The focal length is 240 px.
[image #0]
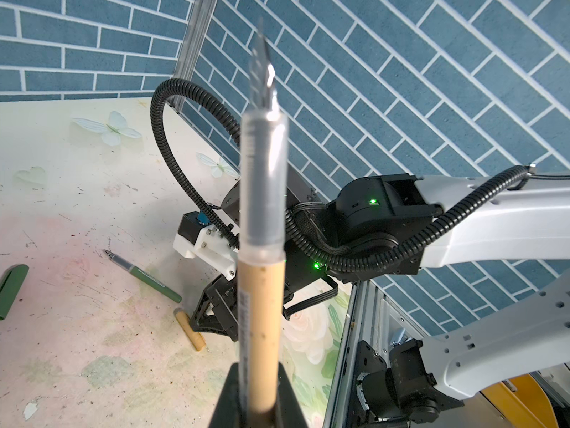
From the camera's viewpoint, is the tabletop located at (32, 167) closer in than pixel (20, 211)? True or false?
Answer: False
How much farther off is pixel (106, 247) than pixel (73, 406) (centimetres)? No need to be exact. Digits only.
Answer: 11
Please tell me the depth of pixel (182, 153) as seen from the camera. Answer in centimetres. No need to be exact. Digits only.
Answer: 55
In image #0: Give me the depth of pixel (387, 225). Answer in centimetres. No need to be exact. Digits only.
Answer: 19
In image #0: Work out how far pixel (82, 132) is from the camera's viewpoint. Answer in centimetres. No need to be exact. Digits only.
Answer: 41
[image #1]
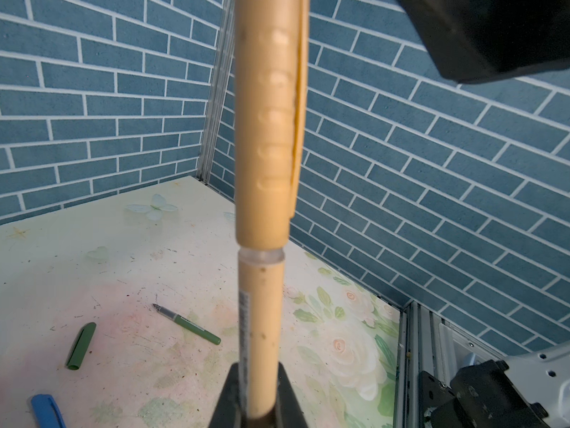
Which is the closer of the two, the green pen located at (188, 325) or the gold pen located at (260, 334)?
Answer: gold pen
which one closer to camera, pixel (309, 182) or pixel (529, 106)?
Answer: pixel (529, 106)
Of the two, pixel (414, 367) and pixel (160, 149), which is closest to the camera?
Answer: pixel (414, 367)
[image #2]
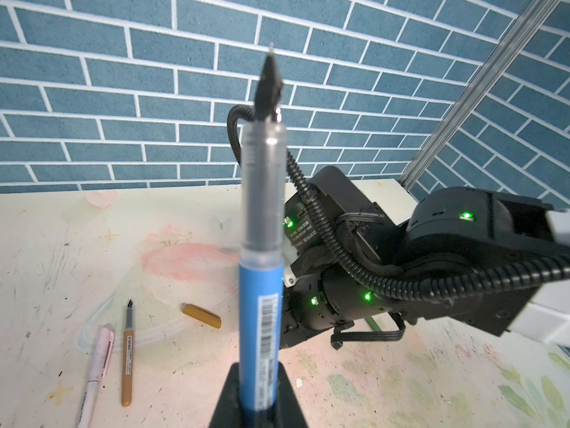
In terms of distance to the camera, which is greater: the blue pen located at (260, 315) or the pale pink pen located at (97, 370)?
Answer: pale pink pen
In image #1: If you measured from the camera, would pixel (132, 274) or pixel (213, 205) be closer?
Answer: pixel (132, 274)
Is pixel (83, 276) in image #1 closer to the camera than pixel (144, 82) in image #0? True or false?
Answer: True
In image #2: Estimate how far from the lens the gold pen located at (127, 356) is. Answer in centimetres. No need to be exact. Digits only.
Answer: 26
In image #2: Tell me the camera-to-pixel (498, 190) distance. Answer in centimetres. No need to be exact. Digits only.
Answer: 66
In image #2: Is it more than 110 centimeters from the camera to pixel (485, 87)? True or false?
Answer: False
